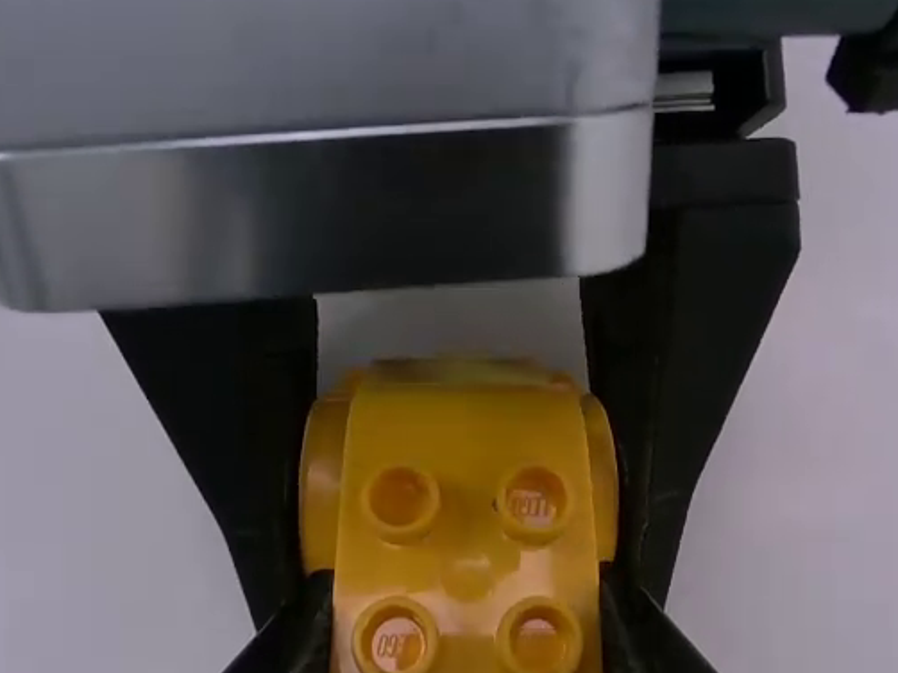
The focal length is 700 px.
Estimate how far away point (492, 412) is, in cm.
9.9
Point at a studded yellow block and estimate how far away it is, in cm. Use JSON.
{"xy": [467, 630], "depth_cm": 8.3}
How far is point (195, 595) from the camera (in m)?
0.14
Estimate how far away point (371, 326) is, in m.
0.17
